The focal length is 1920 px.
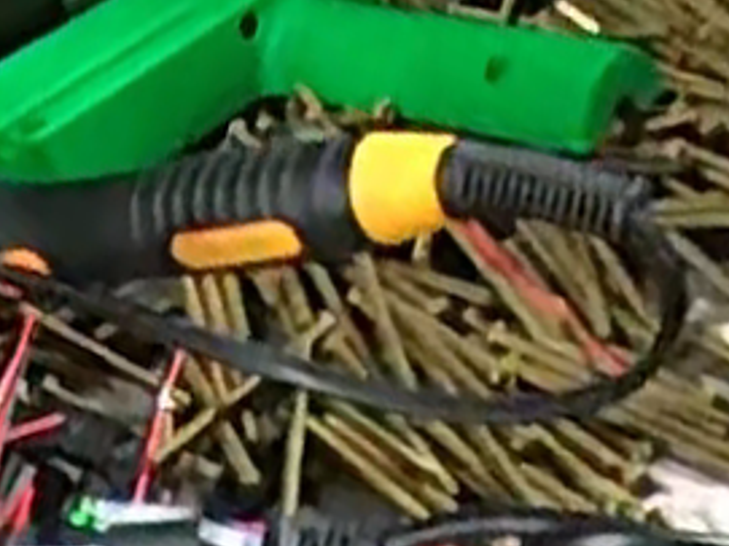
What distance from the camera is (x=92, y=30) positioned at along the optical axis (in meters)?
0.49

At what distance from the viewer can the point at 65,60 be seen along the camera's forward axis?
47.6cm

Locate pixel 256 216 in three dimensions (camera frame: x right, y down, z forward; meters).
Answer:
(-0.016, -0.009, 0.293)

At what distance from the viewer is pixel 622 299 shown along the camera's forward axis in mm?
422

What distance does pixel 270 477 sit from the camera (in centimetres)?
38.8

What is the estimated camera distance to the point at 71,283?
0.32 meters

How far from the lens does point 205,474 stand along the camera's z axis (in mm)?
392

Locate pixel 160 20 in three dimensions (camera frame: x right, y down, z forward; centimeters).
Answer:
(-5.1, -6.3, 48.1)

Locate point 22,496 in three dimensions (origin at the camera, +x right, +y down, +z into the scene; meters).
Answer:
(-0.070, 0.046, 0.391)

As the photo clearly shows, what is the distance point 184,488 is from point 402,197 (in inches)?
5.15

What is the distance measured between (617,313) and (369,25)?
0.332 ft

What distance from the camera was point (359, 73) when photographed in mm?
463

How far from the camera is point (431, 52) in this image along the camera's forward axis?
1.490ft

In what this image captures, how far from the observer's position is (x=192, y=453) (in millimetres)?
393
